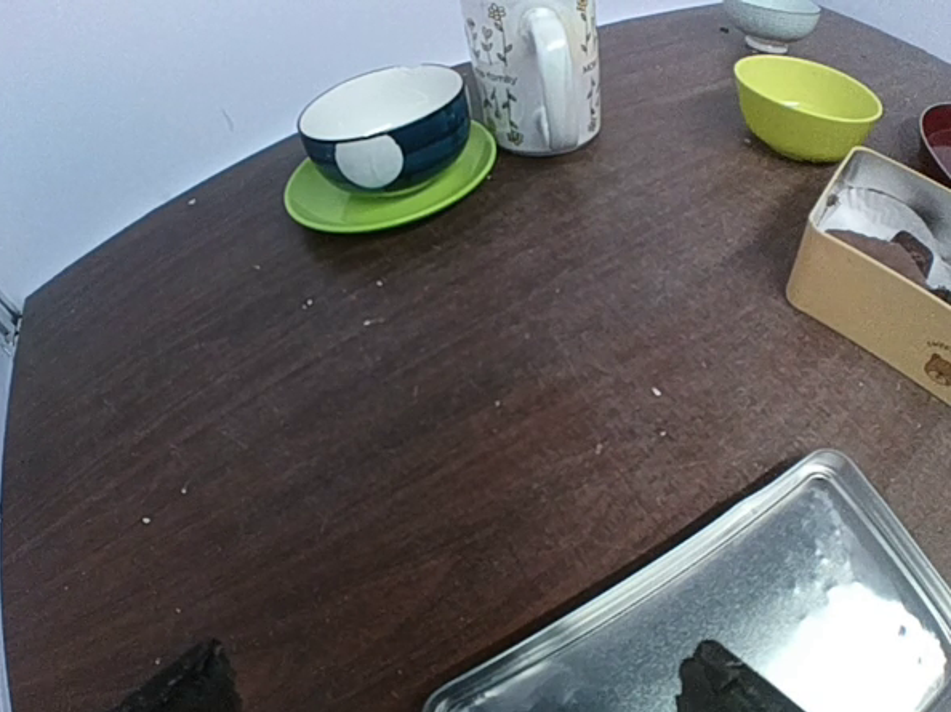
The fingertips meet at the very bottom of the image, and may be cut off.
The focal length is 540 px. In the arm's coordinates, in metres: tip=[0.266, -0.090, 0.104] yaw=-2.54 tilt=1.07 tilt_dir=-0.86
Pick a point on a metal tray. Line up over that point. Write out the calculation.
Metal tray: at (807, 580)
Where the gripper would land: (509, 708)
Error right in the image ≈ 0.116 m
Error up in the image ≈ 0.032 m
Image right, in the arm's axes = (cos(yaw), sin(yaw)) = (cos(-2.54), sin(-2.54)) = (-0.824, -0.566)
Image up, in the arm's axes = (-sin(yaw), cos(yaw)) = (0.566, -0.824)
Move = error right × image right + error up × image up = 0.116 × (-0.824, -0.566) + 0.032 × (0.566, -0.824) = (-0.077, -0.092) m
Goal = tip + move = (0.266, -0.090) + (-0.077, -0.092) = (0.189, -0.182) m
Length of the move = √((-0.077)² + (-0.092)²) = 0.120 m
Lined up before moving (within 0.02 m)? 0.120 ≥ 0.02, so no
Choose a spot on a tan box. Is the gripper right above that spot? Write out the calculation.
Tan box: at (839, 284)
Where the gripper would land: (509, 708)
Error right in the image ≈ 0.171 m
Error up in the image ≈ 0.154 m
Image right, in the arm's axes = (cos(yaw), sin(yaw)) = (cos(-2.54), sin(-2.54)) = (-0.824, -0.566)
Image up, in the arm's axes = (-sin(yaw), cos(yaw)) = (0.566, -0.824)
Move = error right × image right + error up × image up = 0.171 × (-0.824, -0.566) + 0.154 × (0.566, -0.824) = (-0.054, -0.224) m
Goal = tip + move = (0.266, -0.090) + (-0.054, -0.224) = (0.212, -0.314) m
Length of the move = √((-0.054)² + (-0.224)²) = 0.230 m
Lined up (within 0.02 m)? 0.230 ≥ 0.02, so no
